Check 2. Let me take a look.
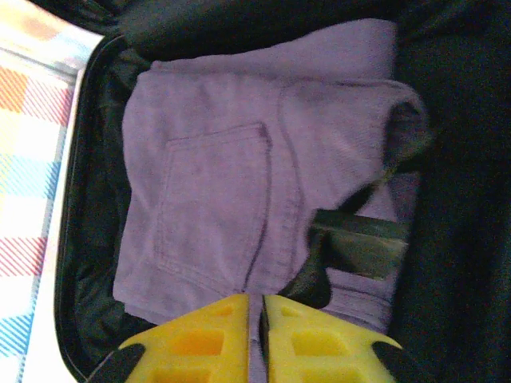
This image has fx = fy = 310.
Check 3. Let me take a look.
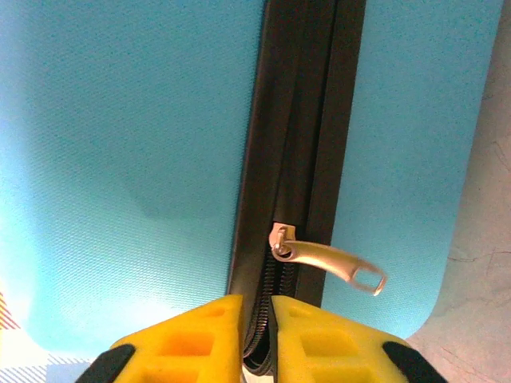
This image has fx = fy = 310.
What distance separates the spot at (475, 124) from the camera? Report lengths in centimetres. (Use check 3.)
Estimated at 13 cm.
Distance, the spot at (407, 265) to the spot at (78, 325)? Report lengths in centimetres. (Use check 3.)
It comes to 13 cm.
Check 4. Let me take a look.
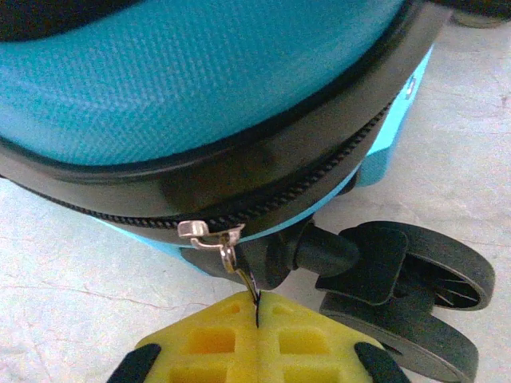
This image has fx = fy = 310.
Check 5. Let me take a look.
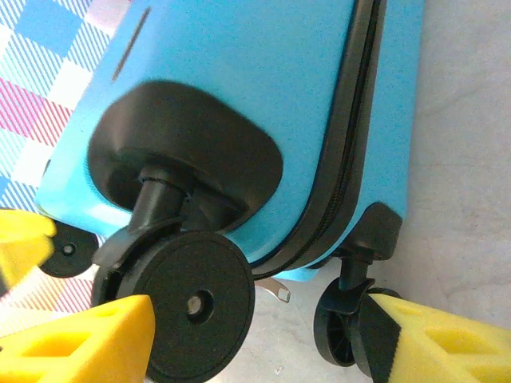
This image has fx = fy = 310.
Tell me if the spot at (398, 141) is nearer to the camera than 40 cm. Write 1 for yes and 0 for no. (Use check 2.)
1
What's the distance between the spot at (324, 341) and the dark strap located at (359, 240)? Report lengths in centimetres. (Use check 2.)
It comes to 4 cm.
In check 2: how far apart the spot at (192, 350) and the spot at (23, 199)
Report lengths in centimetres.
approx 77 cm
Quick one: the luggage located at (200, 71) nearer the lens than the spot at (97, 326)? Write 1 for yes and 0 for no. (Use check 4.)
1
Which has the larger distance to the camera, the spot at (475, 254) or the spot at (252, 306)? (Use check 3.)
It would be the spot at (475, 254).
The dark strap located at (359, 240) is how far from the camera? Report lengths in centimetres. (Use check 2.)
Roughly 10 cm from the viewpoint.
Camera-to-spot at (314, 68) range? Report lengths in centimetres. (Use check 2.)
Looks like 19 cm.
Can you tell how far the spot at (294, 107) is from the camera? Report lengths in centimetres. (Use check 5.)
About 15 cm.
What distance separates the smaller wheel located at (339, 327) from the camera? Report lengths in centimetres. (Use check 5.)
It's 20 cm away.
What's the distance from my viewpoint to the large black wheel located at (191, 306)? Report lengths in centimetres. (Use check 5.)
I'd estimate 11 cm.
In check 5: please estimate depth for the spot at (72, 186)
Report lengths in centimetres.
I'd say 16 cm.
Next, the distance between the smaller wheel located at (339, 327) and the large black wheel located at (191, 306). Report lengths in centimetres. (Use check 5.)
That's roughly 13 cm.
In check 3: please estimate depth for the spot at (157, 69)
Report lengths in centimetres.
Looks like 9 cm.
